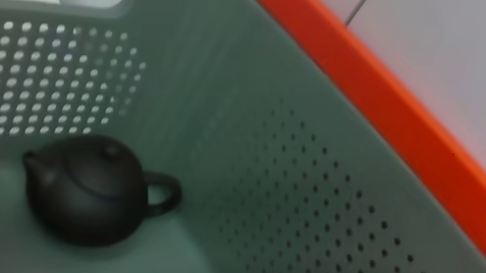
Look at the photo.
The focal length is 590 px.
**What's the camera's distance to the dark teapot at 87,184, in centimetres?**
36.2 cm

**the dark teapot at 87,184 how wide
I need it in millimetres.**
74 mm

